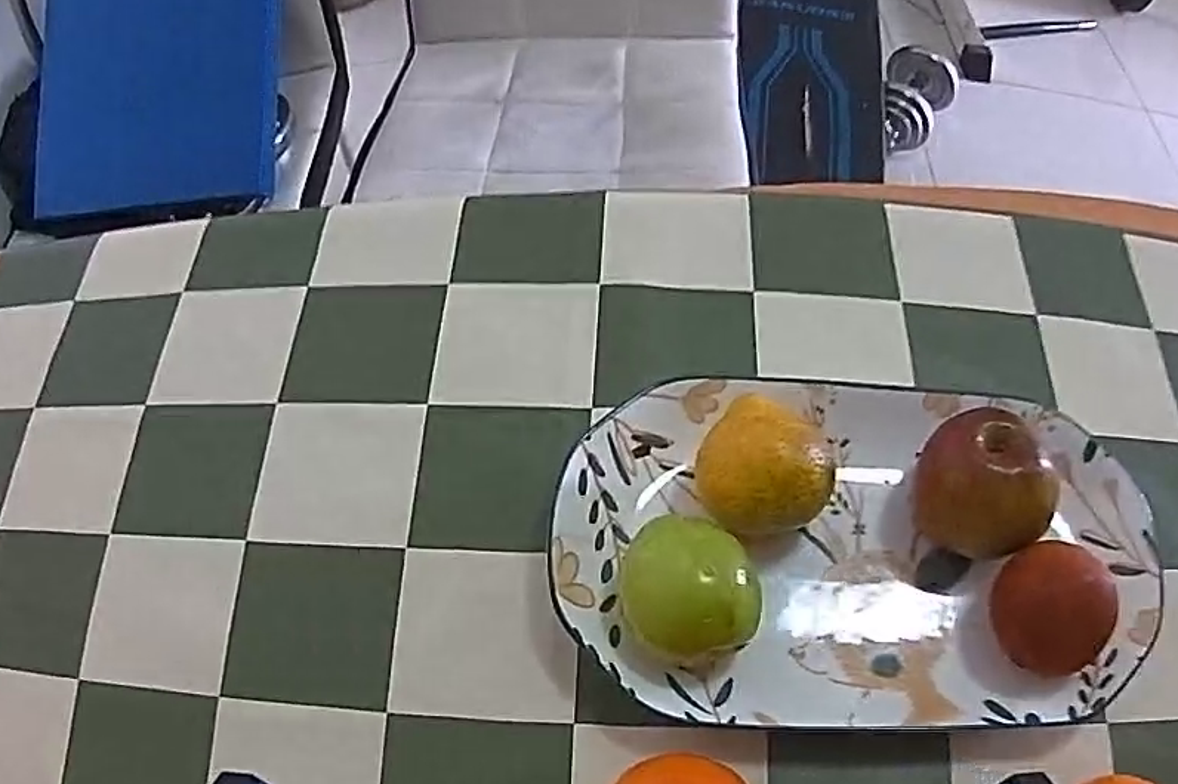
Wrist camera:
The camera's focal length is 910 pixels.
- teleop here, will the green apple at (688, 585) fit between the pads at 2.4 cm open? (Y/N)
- N
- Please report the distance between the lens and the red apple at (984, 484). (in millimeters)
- Around 342 mm.
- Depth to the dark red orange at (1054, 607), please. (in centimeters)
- Roughly 32.7 cm from the viewpoint.
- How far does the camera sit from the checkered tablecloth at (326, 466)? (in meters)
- I'd say 0.414 m.
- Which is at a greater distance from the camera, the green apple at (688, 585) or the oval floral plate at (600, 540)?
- The oval floral plate, I'd say.
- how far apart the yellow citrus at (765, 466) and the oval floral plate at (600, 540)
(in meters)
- Straight line: 0.080 m.
